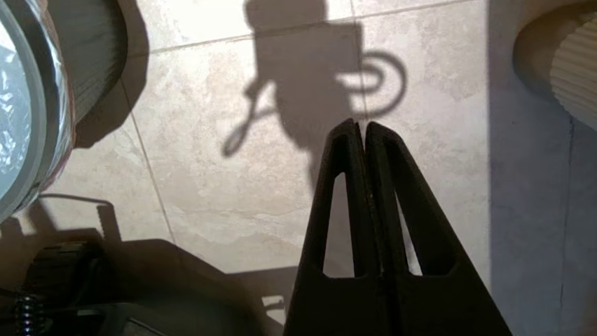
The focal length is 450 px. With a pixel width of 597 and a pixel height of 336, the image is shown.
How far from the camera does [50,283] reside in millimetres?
561

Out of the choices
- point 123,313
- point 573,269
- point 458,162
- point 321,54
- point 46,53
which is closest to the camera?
point 46,53

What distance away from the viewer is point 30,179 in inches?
13.32

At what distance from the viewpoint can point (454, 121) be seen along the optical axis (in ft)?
2.05

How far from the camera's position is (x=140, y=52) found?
572mm

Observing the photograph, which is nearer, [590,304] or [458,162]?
[458,162]

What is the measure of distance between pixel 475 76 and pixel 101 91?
0.47 m

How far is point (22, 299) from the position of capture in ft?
1.38

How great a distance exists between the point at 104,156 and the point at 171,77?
14.4cm

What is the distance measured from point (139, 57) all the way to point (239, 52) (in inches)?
4.84

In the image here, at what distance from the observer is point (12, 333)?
47.4 centimetres

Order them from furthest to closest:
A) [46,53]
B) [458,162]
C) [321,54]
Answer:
[458,162] → [321,54] → [46,53]

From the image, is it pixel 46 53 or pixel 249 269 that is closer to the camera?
pixel 46 53

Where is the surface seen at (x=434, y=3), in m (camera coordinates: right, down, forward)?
(0.174, -0.210, 0.561)

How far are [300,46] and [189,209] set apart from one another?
0.915 feet

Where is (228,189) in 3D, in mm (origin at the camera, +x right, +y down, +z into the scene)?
(-98, 30, 651)

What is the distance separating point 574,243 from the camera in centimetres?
71.8

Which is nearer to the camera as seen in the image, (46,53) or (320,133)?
(46,53)

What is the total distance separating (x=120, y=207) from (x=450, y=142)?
1.571 ft

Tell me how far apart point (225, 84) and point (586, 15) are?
0.44 meters

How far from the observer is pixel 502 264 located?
0.73 m

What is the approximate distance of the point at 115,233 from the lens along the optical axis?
0.67 meters

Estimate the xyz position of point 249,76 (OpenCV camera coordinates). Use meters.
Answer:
(-0.062, -0.119, 0.590)
